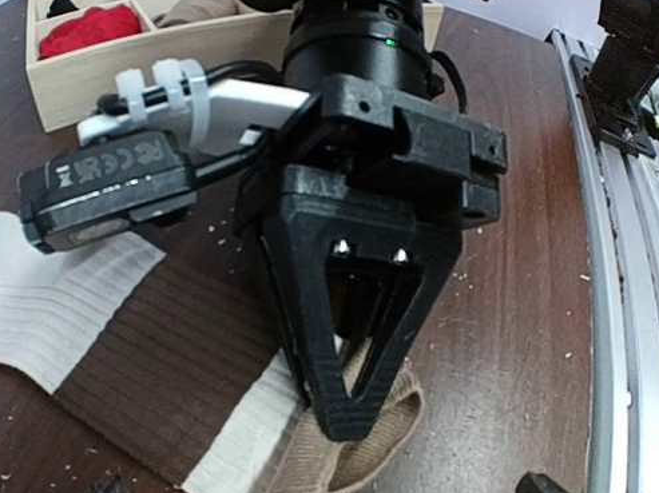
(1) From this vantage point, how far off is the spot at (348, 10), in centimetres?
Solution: 15 centimetres
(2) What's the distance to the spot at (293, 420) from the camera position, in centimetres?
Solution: 15 centimetres
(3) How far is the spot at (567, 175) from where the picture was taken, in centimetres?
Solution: 29 centimetres
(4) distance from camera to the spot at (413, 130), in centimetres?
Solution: 12 centimetres
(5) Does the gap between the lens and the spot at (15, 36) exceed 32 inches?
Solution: No
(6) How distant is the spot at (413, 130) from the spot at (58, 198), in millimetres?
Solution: 97 millimetres
